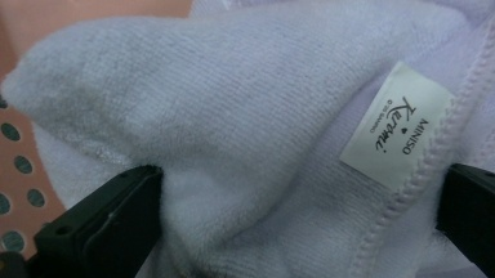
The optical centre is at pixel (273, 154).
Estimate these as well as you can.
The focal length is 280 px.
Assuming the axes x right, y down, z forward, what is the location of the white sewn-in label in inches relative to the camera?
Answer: (1.5, -0.3, 3.3)
